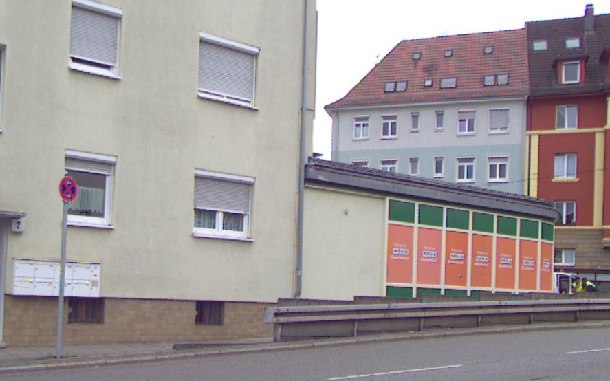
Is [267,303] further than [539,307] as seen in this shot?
No

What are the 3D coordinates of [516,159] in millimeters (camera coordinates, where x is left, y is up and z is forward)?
(-14943, 2014, 52365)

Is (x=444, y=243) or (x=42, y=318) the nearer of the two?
(x=42, y=318)

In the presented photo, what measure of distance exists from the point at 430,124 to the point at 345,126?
21.0 feet

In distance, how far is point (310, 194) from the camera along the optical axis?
1685 cm

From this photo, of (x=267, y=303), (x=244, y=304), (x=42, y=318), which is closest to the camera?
(x=42, y=318)

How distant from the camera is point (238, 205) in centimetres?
1551

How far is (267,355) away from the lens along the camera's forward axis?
1134 cm

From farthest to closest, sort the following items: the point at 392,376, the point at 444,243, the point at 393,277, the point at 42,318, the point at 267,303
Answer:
the point at 444,243 > the point at 393,277 > the point at 267,303 > the point at 42,318 > the point at 392,376

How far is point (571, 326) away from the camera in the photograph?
1798 cm

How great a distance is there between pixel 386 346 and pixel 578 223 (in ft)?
137

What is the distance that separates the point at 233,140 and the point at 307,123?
2.27 metres

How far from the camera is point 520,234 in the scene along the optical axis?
22.4m

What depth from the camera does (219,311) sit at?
1485cm

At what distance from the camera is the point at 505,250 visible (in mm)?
21861

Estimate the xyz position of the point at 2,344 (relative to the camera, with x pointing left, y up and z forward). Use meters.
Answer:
(5.32, -2.58, 11.14)

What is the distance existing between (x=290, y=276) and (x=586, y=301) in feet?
31.3

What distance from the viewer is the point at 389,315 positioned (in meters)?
15.7

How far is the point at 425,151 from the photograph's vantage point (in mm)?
53893

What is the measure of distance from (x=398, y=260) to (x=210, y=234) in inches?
242

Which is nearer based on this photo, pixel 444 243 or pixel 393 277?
pixel 393 277

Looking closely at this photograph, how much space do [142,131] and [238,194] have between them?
110 inches

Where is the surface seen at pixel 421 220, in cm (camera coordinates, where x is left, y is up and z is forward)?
(-314, -82, 1940)
